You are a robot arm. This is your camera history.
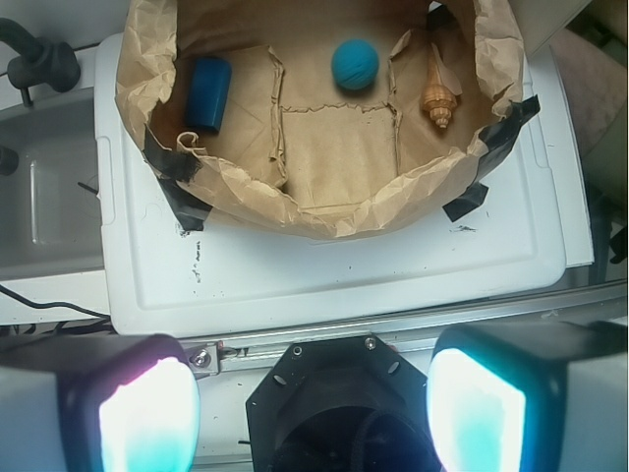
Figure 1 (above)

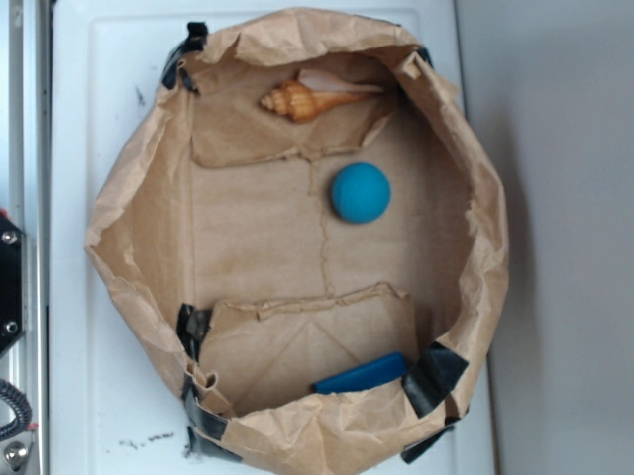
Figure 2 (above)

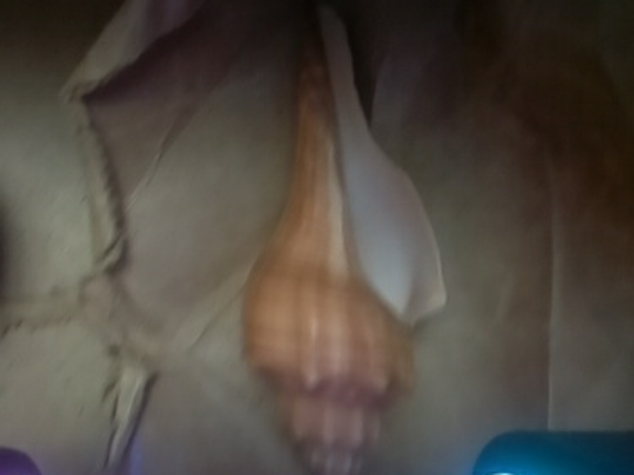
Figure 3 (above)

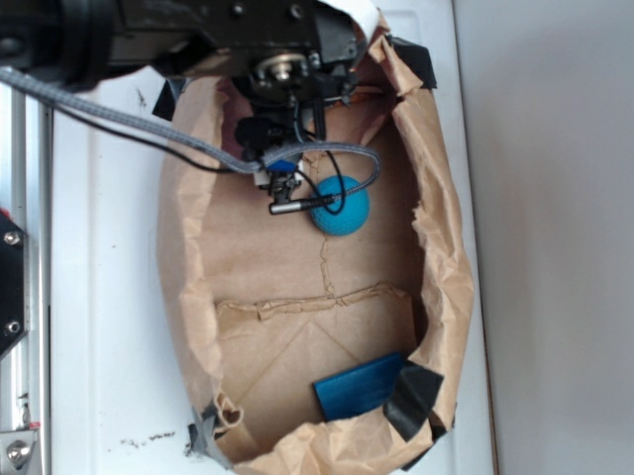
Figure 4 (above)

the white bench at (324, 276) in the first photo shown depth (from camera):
28.7 cm.
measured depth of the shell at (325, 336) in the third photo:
8.7 cm.
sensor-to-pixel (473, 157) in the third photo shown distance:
11.2 cm.
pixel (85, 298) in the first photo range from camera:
30.6 cm.
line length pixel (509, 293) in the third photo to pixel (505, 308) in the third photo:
0.3 cm.
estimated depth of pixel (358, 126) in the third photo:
10.7 cm.
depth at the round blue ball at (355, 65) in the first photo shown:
27.0 cm.
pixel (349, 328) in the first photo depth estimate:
28.3 cm.
